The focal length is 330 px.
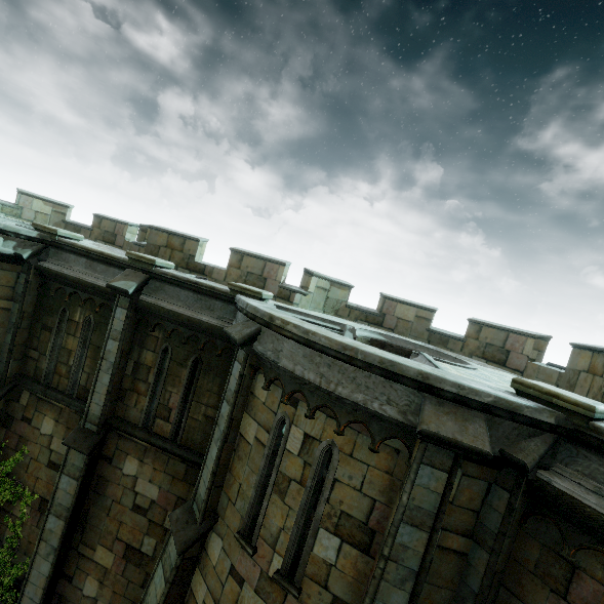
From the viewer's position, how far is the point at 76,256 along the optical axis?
961cm

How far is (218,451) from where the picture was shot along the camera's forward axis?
6672 mm

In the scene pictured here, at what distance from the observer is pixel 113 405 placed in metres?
9.22

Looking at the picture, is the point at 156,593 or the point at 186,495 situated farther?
the point at 186,495

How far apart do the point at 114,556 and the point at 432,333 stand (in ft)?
42.0

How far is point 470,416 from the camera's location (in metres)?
4.53

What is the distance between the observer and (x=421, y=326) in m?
13.6

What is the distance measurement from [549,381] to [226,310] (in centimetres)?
969

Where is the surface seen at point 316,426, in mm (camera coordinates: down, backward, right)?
(2118, -5573, 237)

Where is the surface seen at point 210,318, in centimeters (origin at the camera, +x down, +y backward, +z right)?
(45, -861, -243)

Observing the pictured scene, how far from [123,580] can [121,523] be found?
1.47 meters

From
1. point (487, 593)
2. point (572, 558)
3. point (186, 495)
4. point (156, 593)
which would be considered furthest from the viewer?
point (186, 495)

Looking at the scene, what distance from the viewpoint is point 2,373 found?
9679 mm

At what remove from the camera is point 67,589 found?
9.02 meters

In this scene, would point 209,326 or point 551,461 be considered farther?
point 209,326

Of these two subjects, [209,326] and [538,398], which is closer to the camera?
[538,398]

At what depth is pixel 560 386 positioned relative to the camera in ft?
31.4

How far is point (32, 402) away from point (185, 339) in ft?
18.5

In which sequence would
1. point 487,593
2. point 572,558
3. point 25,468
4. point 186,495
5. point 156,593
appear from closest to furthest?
point 572,558
point 487,593
point 156,593
point 186,495
point 25,468

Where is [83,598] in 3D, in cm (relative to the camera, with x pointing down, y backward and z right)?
(829, -891, -611)

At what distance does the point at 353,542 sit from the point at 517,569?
2.31 m

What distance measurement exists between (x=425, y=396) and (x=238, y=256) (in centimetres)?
932

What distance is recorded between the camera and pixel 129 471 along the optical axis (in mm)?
9083
